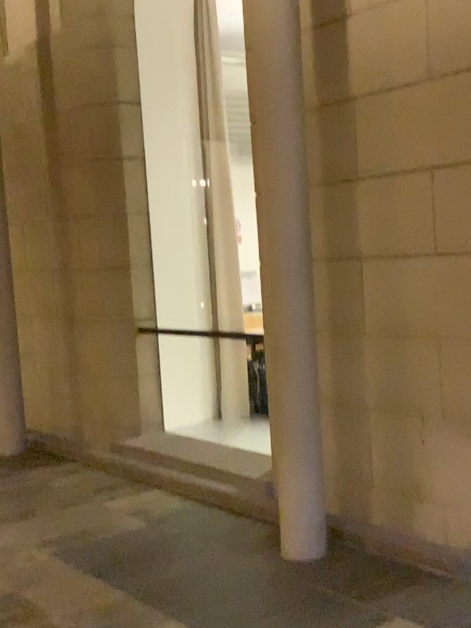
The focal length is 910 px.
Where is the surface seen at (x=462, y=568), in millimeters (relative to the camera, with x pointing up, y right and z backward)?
(-1104, 988, -3871)

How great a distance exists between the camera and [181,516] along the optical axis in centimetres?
491

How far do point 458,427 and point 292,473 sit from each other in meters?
0.79

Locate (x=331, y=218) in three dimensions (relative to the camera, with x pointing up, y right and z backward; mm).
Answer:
(490, 491, -4644)

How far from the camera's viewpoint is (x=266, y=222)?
13.5 ft

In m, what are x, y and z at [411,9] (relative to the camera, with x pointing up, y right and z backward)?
(1.37, 0.79, -4.05)

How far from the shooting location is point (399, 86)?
4169 mm

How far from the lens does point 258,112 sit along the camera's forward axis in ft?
13.3

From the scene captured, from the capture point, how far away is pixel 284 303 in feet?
13.5

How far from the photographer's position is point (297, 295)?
4095 millimetres

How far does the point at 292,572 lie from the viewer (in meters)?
3.97

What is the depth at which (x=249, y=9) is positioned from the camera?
158 inches

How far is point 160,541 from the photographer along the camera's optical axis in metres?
4.50
